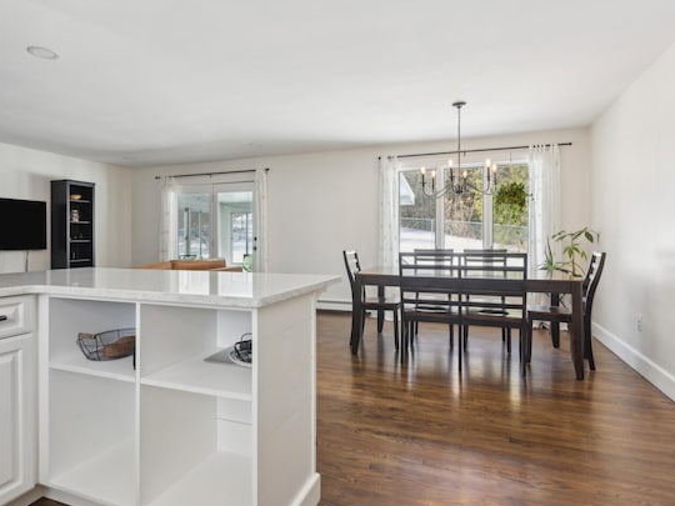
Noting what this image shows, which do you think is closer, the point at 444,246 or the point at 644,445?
the point at 644,445

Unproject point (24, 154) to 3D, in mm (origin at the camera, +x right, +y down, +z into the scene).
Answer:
(-4500, -1418, 5599)

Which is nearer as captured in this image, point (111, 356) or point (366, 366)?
point (111, 356)

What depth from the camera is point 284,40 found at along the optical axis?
8.90 ft

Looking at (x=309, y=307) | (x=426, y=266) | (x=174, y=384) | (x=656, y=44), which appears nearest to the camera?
(x=174, y=384)

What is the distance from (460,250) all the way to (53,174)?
20.1 feet

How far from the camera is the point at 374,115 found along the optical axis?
4.41m

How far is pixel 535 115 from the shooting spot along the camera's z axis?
4499mm

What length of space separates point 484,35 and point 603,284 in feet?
10.4

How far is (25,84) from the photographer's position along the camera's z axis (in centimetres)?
332

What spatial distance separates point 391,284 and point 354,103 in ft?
5.88

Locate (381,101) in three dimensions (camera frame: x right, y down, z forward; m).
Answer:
(0.42, -1.46, 3.97)

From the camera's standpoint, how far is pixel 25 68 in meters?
3.01

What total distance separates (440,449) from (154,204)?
6.67 meters

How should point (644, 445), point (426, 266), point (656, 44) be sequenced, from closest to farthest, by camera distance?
point (644, 445) < point (656, 44) < point (426, 266)

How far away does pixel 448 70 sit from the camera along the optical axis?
3.26 metres

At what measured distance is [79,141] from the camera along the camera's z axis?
5.31 metres

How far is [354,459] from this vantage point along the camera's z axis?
2044mm

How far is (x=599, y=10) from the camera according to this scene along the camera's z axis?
8.05 feet

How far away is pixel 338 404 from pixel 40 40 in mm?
3126

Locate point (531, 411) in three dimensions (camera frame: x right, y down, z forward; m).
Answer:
(1.21, 0.99, 2.65)

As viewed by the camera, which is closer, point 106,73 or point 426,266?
point 106,73

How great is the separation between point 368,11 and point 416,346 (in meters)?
3.03
